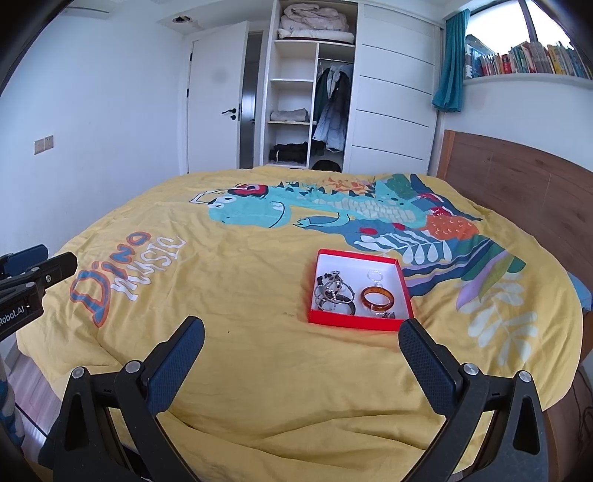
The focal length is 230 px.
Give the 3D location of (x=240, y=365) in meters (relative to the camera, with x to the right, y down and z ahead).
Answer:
(-0.096, 0.176, 0.318)

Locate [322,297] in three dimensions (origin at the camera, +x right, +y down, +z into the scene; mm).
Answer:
(44, 93, 469)

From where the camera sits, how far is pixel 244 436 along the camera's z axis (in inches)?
9.07

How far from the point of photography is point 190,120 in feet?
6.605

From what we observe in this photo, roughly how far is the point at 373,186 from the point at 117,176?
1.988 meters

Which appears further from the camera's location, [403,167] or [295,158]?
[295,158]

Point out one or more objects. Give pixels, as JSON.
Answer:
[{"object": "bangle", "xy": [377, 299]}]

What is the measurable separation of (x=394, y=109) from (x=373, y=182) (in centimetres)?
74.7

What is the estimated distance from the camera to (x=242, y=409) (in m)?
0.258

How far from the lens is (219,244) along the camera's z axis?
2.046 feet

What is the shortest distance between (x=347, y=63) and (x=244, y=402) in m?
2.199

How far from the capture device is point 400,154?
162.1 centimetres

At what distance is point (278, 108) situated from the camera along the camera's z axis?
1916 mm

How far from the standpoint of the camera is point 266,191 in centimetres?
103.7

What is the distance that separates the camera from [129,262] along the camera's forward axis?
1.615ft

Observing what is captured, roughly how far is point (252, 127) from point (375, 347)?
89.89 inches

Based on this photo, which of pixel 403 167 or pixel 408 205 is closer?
pixel 408 205

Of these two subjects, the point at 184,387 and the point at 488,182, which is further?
the point at 488,182
